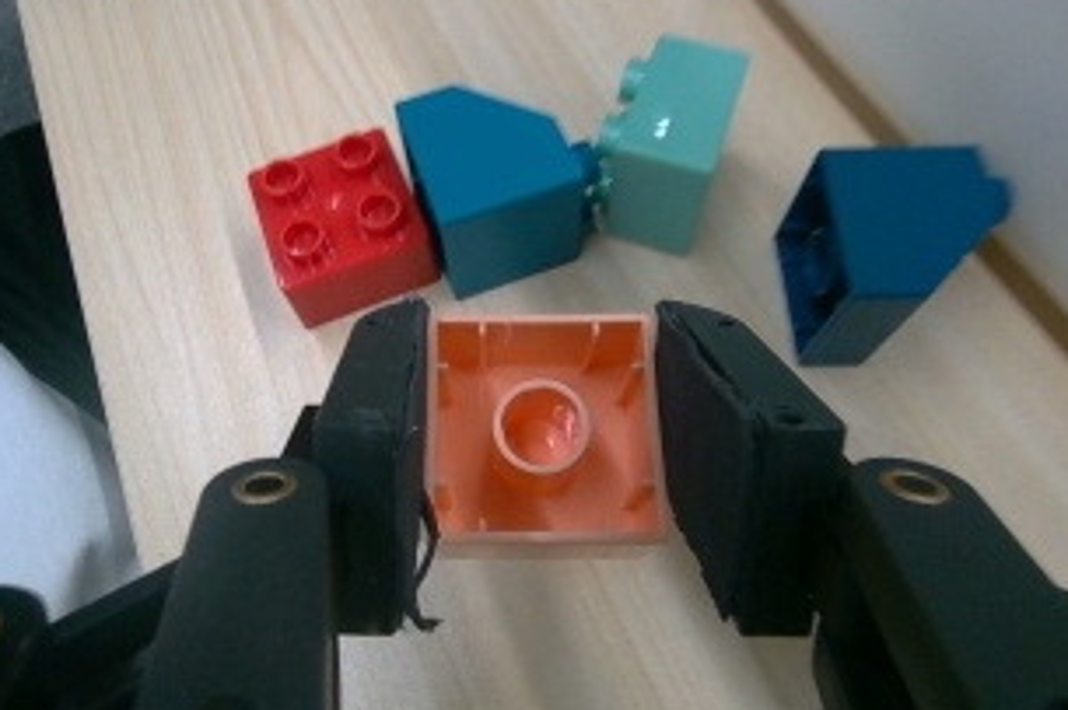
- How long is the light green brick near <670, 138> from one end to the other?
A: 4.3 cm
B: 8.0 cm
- A
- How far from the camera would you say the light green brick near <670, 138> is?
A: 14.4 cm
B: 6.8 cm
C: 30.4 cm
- A
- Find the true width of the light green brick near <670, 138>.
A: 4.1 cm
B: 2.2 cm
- B
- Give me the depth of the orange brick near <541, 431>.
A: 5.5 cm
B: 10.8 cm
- B
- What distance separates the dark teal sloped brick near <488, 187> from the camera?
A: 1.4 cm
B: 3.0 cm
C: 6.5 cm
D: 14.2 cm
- D
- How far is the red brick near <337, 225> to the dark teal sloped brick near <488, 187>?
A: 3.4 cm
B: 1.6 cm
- A
